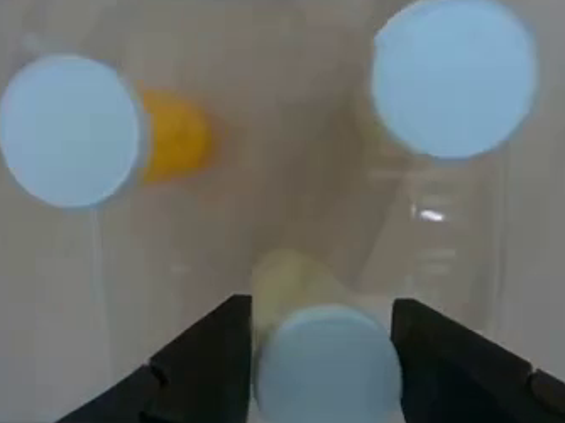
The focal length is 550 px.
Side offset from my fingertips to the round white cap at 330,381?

left: 0.2 centimeters

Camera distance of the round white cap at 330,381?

approx. 9.5 centimeters

